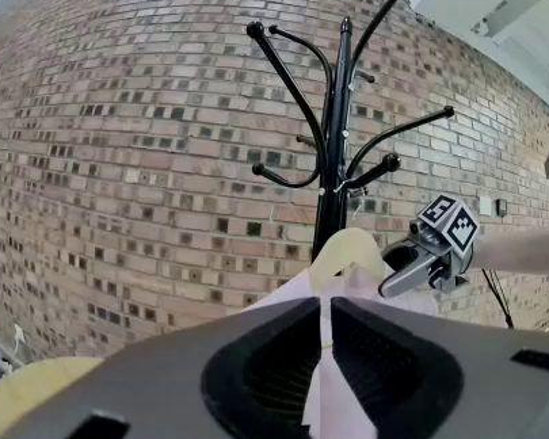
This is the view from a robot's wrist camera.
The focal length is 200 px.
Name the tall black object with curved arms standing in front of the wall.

It is a coat rack.

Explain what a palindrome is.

A palindrome is a word or phrase that reads the same forwards and backwards.

The coat rack near (336, 121) or the spot at (426, 178): which one is farther away from the camera?

spot at (426, 178)

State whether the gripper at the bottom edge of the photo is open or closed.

The gripper looks closed, or nearly so, around the pale pink fabric.

Using depth, how far is the spot at (180, 306) from the coat rack near (336, 121)? [cm] Digits only.

75.3

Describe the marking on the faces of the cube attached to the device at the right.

Black-and-white square fiducial markers

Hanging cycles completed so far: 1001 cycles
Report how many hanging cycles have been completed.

1001 cycles

